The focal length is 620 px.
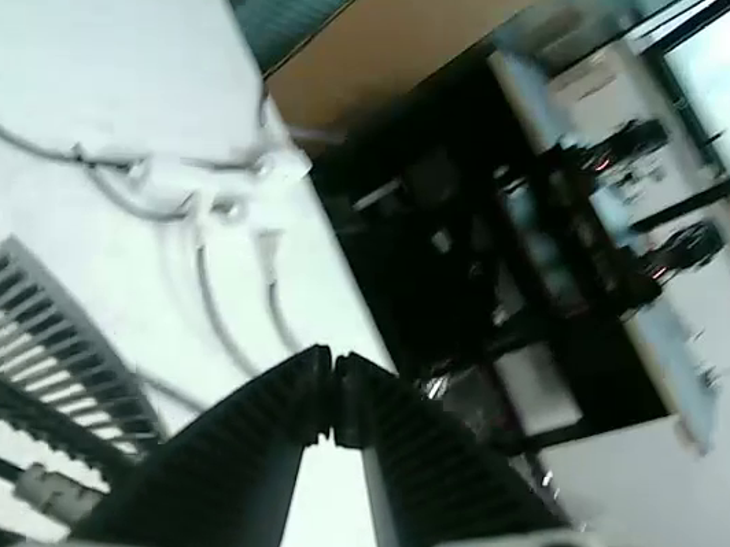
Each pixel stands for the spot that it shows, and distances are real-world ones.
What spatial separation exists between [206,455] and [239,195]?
1.473 ft

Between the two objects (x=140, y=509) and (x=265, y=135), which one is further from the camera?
(x=265, y=135)

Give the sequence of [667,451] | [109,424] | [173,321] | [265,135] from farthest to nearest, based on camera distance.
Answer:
[667,451], [265,135], [173,321], [109,424]

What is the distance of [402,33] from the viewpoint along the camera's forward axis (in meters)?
1.479

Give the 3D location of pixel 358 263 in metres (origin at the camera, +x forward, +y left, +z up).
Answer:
(1.841, 0.018, 0.028)

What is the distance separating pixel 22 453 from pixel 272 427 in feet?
0.870

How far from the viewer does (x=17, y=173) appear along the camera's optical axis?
374 mm

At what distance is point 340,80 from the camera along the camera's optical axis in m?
1.553

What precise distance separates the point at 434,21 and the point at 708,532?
195.7 cm

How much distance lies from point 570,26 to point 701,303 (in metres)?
1.036

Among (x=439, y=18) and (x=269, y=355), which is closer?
(x=269, y=355)

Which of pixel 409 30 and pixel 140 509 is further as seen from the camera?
pixel 409 30

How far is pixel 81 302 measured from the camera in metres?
0.370

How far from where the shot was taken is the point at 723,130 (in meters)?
2.352

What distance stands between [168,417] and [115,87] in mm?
260

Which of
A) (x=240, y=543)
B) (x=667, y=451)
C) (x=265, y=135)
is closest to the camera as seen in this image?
(x=240, y=543)

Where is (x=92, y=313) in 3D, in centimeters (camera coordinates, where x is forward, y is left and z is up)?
(37.4, 16.5, -2.4)

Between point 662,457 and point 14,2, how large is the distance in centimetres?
239.2

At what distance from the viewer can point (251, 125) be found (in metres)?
0.609

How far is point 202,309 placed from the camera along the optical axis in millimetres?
445

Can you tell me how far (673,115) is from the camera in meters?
2.341

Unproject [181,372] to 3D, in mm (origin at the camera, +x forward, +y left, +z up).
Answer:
(406, 121, -65)

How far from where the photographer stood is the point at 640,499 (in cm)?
229.3
